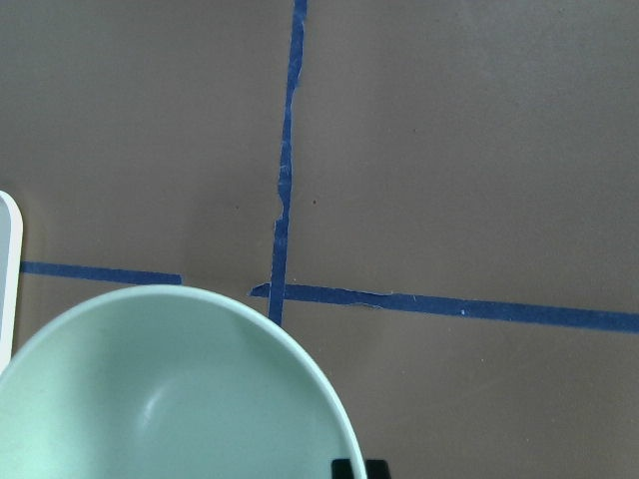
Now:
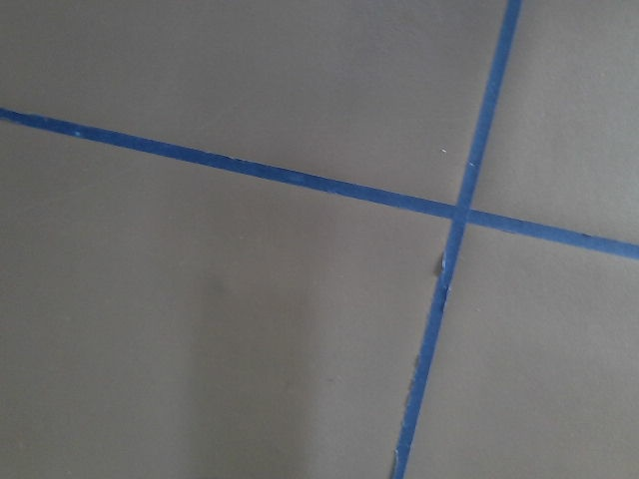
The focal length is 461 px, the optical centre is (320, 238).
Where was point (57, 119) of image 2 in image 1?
[433, 296]
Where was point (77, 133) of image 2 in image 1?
[465, 311]
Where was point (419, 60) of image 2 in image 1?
out of view
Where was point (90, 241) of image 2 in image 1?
[510, 462]
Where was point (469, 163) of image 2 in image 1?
out of view
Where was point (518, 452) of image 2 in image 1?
out of view
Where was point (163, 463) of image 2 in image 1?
out of view
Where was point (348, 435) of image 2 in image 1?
out of view
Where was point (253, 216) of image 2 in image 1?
out of view
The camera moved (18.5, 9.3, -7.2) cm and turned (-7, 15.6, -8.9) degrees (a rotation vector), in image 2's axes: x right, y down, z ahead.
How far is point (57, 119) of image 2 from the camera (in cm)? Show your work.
In image 1: (433, 296)
Lens distortion: small
Without the rotation = (433, 296) rotated by (7, -15.6, 8.9) degrees = (300, 245)
Parallax in x = 300 − 57 = 243 px
Pixels from centre = 300 − 320 = -20 px
Depth = (focal length × move right − pixels from centre × move ahead) ÷ parallax = (461 × 18.5 − (-20) × (-7.2)) ÷ 243 = (8528.5 − 144) ÷ 243 = 8384.5 ÷ 243 = 34.5 cm
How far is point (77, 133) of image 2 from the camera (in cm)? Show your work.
In image 1: (465, 311)
Lens distortion: small
Without the rotation = (465, 311) rotated by (7, -15.6, 8.9) degrees = (326, 263)
Parallax in x = 326 − 77 = 249 px
Pixels from centre = 326 − 320 = 6 px
Depth = (focal length × move right − pixels from centre × move ahead) ÷ parallax = (461 × 18.5 − 6 × (-7.2)) ÷ 249 = (8528.5 − (-43.2)) ÷ 249 = 8571.7 ÷ 249 = 34.4 cm
